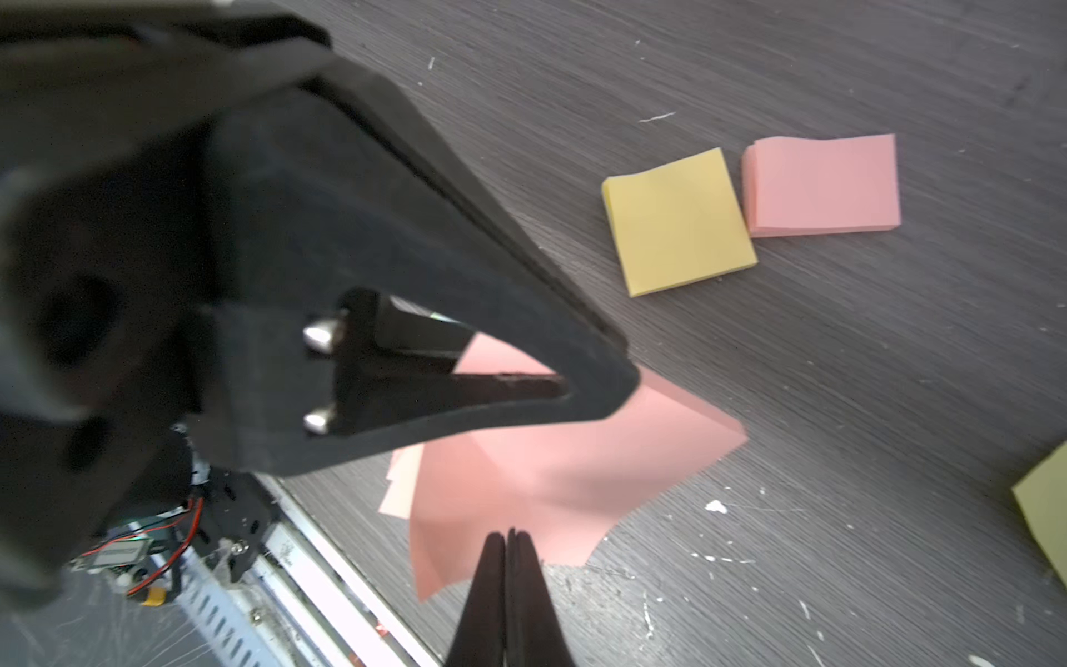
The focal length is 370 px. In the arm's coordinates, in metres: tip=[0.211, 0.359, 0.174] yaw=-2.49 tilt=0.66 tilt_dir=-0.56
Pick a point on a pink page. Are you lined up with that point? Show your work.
Pink page: pixel (553, 480)
Where the gripper would land, going straight down: (537, 519)
Error right in the image ≈ 0.007 m
Error up in the image ≈ 0.012 m
Image right, in the arm's axes = (cos(yaw), sin(yaw)) = (cos(-2.49), sin(-2.49)) = (-0.795, -0.606)
Image up, in the arm's axes = (-sin(yaw), cos(yaw)) = (0.606, -0.795)
Move = error right · image right + error up · image up = 0.007 · (-0.795, -0.606) + 0.012 · (0.606, -0.795) = (0.002, -0.014) m
Goal = tip + move = (0.211, 0.359) + (0.002, -0.014) = (0.213, 0.345) m
Length of the move = √(0.002² + (-0.014)²) = 0.014 m
Lined up (within 0.02 m)? 0.014 < 0.02, so yes
